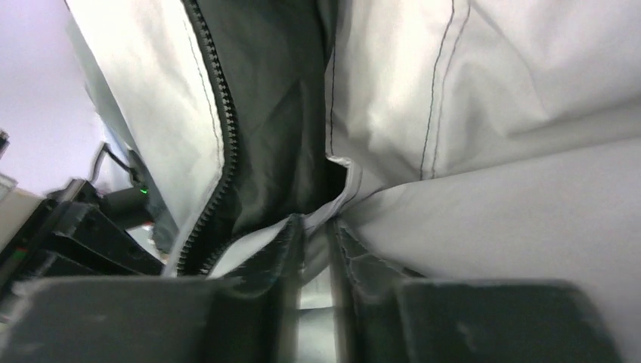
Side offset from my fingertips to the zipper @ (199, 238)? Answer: 61 mm left
